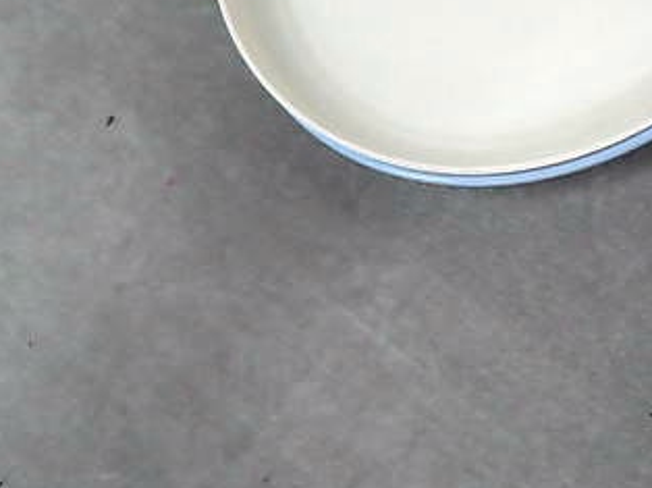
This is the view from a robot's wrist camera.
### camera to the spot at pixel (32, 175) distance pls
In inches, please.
15.7 inches from the camera.

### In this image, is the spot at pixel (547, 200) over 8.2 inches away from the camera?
Yep.

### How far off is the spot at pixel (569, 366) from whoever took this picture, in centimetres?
Roughly 30.6 centimetres.

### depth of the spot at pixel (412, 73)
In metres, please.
The depth is 0.349 metres.

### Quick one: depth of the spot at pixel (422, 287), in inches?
Estimated at 13.0 inches.

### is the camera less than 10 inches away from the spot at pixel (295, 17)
Nope.

